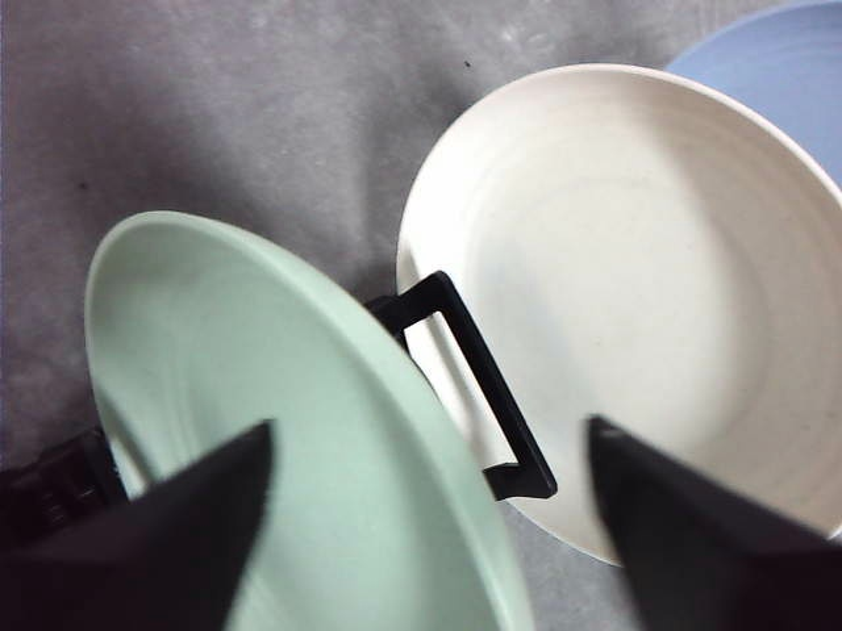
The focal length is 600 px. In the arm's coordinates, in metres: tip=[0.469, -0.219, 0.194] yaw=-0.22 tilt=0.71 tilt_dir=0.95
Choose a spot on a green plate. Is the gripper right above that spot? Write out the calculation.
Green plate: at (217, 334)
Going straight down, the gripper lands at: (430, 436)
Offset right in the picture ≈ -0.048 m
Offset up in the picture ≈ 0.033 m
Picture right, in the arm's axes = (cos(yaw), sin(yaw)) = (cos(-0.22), sin(-0.22)) = (0.976, -0.218)
Picture up, in the arm's axes = (-sin(yaw), cos(yaw)) = (0.218, 0.976)
Move = offset right × picture right + offset up × picture up = -0.048 × (0.976, -0.218) + 0.033 × (0.218, 0.976) = (-0.040, 0.043) m
Goal = tip + move = (0.469, -0.219) + (-0.040, 0.043) = (0.429, -0.176) m
Distance to move = √((-0.040)² + 0.043²) = 0.059 m
Lined up (within 0.02 m)? 0.059 ≥ 0.02, so no
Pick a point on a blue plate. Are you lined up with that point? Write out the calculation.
Blue plate: at (776, 59)
Going straight down, the gripper lands at: (430, 436)
Offset right in the picture ≈ 0.200 m
Offset up in the picture ≈ 0.193 m
Picture right, in the arm's axes = (cos(yaw), sin(yaw)) = (cos(-0.22), sin(-0.22)) = (0.976, -0.218)
Picture up, in the arm's axes = (-sin(yaw), cos(yaw)) = (0.218, 0.976)
Move = offset right × picture right + offset up × picture up = 0.200 × (0.976, -0.218) + 0.193 × (0.218, 0.976) = (0.237, 0.145) m
Goal = tip + move = (0.469, -0.219) + (0.237, 0.145) = (0.706, -0.074) m
Distance to move = √(0.237² + 0.145²) = 0.278 m
Lined up (within 0.02 m)? 0.278 ≥ 0.02, so no
